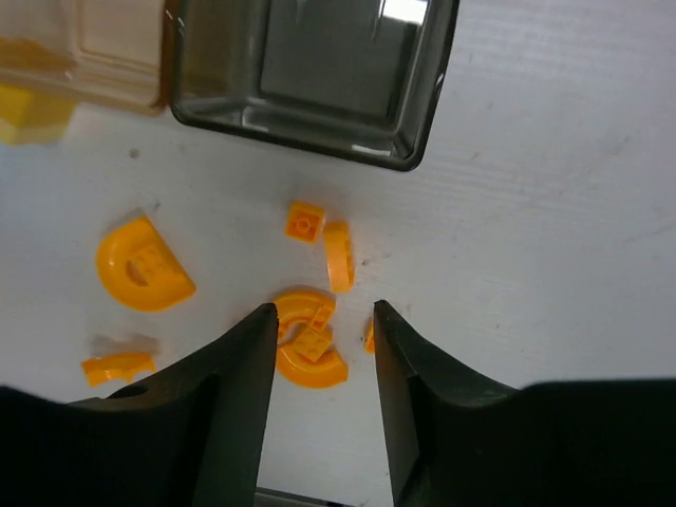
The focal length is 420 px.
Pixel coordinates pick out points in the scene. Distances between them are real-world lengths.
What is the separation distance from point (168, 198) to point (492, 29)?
165 millimetres

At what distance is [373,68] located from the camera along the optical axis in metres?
0.178

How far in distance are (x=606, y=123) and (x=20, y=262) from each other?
30.0 centimetres

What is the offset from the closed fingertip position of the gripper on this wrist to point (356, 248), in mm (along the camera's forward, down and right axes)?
(60, -23, 13)

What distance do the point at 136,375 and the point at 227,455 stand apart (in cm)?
18.9

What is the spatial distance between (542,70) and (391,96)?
0.210 ft

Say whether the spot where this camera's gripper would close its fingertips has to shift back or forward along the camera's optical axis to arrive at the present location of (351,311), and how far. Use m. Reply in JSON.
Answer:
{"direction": "forward", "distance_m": 0.074}

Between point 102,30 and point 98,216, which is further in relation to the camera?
point 98,216

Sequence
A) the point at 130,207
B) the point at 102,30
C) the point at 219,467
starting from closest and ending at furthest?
1. the point at 219,467
2. the point at 102,30
3. the point at 130,207

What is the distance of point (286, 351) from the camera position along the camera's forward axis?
0.225 meters

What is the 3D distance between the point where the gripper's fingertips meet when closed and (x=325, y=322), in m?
0.070

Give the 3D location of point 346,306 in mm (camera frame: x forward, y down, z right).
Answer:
(222, 27, 4)

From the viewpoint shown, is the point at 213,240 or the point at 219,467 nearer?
the point at 219,467

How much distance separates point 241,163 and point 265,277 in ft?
0.195

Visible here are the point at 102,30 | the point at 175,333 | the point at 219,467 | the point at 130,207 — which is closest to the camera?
the point at 219,467

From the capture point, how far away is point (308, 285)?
21.9cm

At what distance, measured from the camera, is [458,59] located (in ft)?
0.573

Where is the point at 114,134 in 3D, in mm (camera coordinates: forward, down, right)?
(196, -58, -107)

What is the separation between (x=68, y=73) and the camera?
7.18 inches

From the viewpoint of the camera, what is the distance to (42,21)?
0.180 m

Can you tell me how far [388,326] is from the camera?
11.4 centimetres

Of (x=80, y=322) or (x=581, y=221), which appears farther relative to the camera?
(x=80, y=322)

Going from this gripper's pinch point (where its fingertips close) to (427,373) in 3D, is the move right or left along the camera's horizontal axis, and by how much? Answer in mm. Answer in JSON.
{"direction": "right", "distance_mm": 22}

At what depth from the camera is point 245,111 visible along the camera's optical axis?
7.36 inches

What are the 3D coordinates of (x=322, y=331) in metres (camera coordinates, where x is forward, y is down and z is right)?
(0.221, 0.039, -0.009)

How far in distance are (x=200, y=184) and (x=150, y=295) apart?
0.216 feet

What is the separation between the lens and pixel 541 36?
17.0cm
